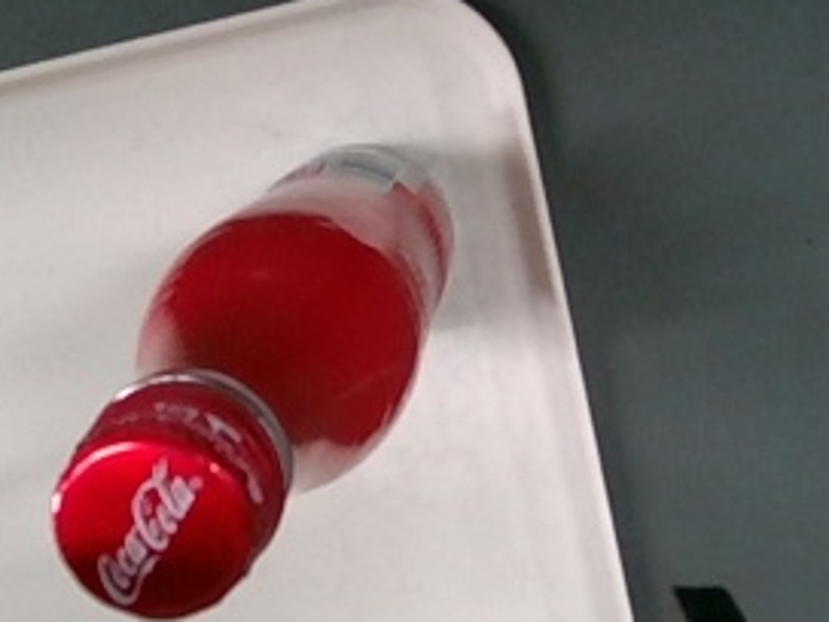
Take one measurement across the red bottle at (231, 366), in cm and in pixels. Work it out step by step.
Physical size ≈ 4.5 cm
Edge pixels: (144, 322), (377, 441)
Size in the image = √((377 - 144)² + (441 - 322)²) = 262 px
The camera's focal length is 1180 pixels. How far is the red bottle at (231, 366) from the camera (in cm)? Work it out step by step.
Distance from the camera = focal length · physical size / size in the image = 1180 · 4.5 / 262 = 20.3 cm
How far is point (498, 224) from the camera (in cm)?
31.3
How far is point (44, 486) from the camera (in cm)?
33.9
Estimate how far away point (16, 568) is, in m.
0.344
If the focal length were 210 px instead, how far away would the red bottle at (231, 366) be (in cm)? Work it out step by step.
Distance from the camera = focal length · physical size / size in the image = 210 · 4.5 / 262 = 3.6 cm
